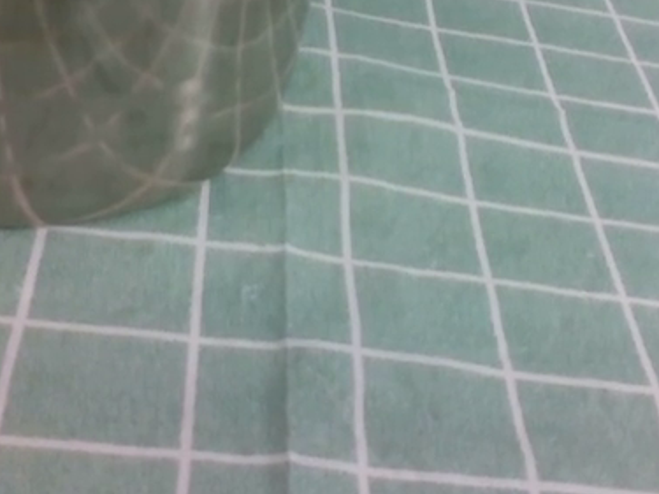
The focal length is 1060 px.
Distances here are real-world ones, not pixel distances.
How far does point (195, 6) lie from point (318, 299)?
0.309 feet

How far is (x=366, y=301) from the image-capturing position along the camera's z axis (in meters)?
0.325

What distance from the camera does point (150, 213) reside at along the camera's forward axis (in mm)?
333

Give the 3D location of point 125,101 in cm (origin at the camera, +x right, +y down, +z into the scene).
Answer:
(-5.7, -4.1, 29.7)

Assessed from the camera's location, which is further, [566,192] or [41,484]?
[566,192]

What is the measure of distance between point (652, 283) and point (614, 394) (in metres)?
0.057

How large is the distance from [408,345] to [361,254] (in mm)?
39

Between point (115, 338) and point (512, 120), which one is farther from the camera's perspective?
point (512, 120)

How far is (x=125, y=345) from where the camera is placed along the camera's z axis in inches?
11.58

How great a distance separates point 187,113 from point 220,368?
7.7 centimetres

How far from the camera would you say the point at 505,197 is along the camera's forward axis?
0.377 meters

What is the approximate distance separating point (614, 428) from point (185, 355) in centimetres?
12.5

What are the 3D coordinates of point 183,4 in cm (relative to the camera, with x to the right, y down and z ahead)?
(-3.9, -6.5, 28.3)

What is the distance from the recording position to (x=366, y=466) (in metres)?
0.282

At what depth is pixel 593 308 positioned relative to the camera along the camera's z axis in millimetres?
345

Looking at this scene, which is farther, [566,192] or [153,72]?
[566,192]

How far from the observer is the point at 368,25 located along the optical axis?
44.4cm

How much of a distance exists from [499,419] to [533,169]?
0.400 ft

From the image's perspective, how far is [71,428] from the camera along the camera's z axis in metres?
0.272

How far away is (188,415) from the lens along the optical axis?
0.281m

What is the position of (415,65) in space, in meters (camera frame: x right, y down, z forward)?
(0.035, -0.073, 0.429)
